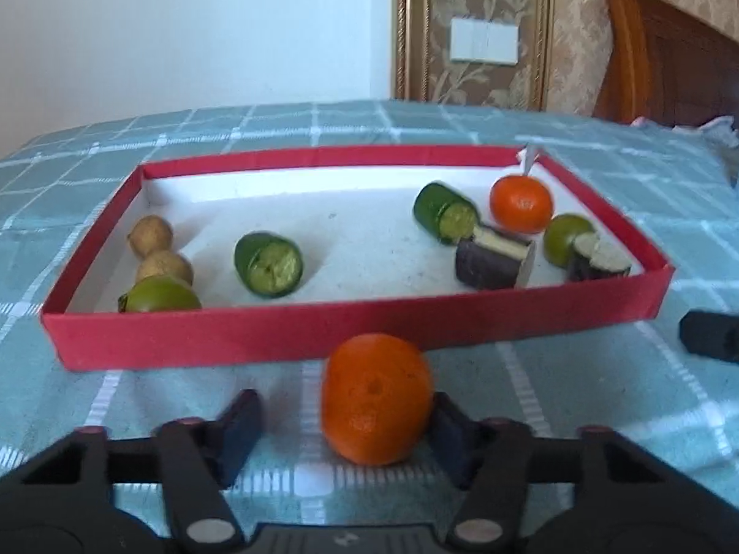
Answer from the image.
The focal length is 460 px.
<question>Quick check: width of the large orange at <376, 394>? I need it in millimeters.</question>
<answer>34 millimetres</answer>
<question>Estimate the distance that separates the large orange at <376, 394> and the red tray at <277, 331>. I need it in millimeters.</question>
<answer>58 millimetres</answer>
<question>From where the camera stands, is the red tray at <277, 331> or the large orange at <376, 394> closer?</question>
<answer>the large orange</answer>
